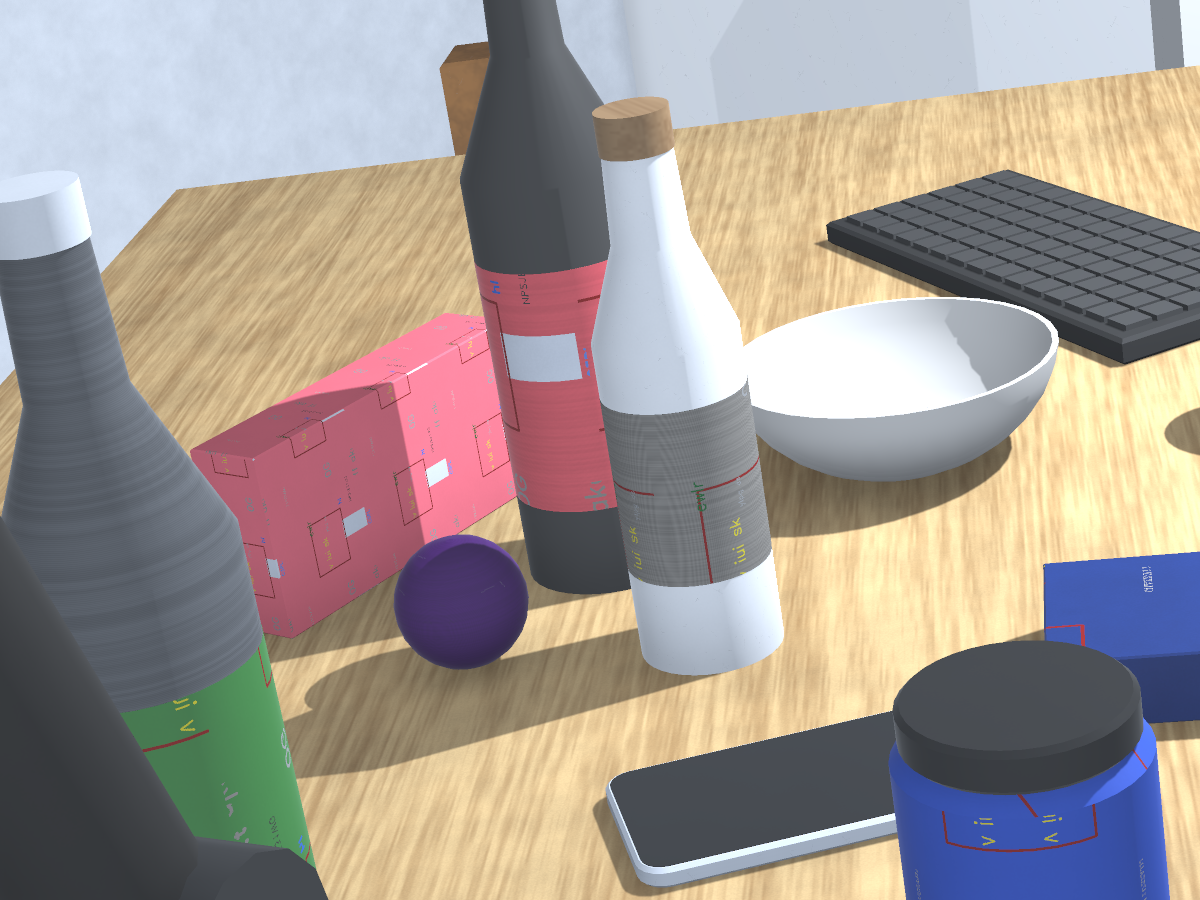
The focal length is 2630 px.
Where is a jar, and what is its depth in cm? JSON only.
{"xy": [1027, 778], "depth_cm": 77.3}
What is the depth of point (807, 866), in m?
0.923
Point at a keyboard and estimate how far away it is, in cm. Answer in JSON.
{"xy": [1044, 259], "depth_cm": 143.9}
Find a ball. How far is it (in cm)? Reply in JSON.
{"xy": [461, 602], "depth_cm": 108.0}
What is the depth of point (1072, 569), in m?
1.045
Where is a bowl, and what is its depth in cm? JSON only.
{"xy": [899, 377], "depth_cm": 130.7}
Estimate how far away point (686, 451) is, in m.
1.037
